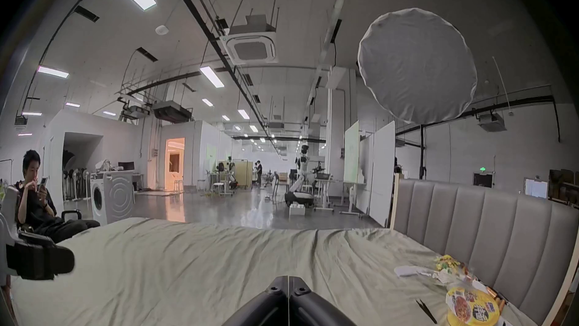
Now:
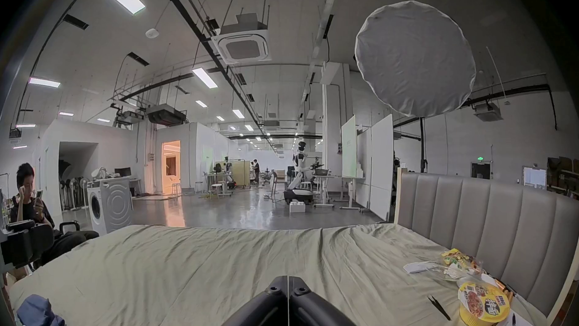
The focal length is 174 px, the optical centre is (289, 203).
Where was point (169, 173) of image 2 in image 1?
[172, 170]
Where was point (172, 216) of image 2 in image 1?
[173, 212]
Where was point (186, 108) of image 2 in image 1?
[192, 106]
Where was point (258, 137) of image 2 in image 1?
[262, 138]
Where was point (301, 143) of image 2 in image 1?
[304, 147]
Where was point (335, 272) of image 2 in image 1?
[325, 271]
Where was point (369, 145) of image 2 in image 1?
[371, 151]
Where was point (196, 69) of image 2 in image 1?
[204, 67]
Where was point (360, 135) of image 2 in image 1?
[363, 141]
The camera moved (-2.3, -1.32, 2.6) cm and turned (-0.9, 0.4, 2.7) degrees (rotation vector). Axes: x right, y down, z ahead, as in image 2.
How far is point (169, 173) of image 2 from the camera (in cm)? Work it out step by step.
In image 1: (172, 170)
Lens distortion: too large to triangulate
Depth: about 642.1 cm
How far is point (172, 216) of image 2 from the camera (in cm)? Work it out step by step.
In image 1: (173, 212)
Lens distortion: too large to triangulate
Depth: about 333.1 cm
